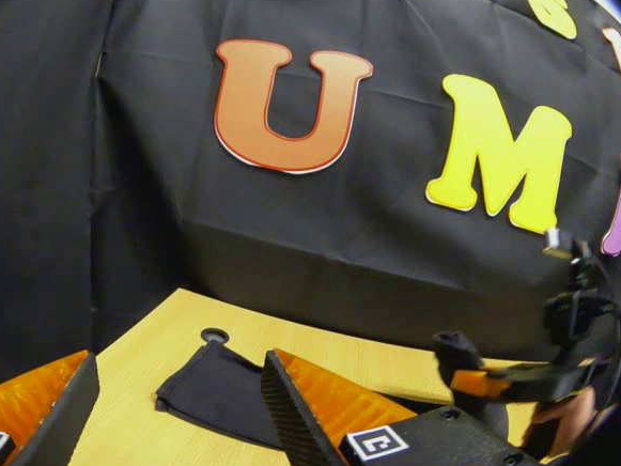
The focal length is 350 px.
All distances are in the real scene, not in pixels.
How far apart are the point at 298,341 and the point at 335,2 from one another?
0.77 m

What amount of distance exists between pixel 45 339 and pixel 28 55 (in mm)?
743

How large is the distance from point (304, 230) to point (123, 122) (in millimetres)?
452

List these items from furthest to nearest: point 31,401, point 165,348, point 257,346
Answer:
point 257,346
point 165,348
point 31,401

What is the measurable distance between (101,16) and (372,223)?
76.0 cm

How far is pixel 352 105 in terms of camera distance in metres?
0.61

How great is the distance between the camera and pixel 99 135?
60.2 centimetres

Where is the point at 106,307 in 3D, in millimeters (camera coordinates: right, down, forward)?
(-503, 225, 735)

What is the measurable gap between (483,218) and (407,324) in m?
0.28

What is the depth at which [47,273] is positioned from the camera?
575 millimetres

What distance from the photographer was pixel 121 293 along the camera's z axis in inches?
28.93

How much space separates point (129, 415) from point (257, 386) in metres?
0.19

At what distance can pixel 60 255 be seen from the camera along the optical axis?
1.959ft

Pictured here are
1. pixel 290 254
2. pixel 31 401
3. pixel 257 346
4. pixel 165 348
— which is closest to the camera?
pixel 31 401

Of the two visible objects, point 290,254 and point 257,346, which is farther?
point 290,254

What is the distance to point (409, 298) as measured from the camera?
0.67 metres

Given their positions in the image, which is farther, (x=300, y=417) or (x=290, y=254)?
(x=290, y=254)

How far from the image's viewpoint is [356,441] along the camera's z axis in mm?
76

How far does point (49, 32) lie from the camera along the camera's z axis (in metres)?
0.41

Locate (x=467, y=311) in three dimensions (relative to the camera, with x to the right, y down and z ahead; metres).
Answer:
(0.356, 0.186, 0.675)

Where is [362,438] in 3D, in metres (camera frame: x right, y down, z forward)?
(0.020, 0.062, 0.078)

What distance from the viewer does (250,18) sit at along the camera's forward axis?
590 millimetres
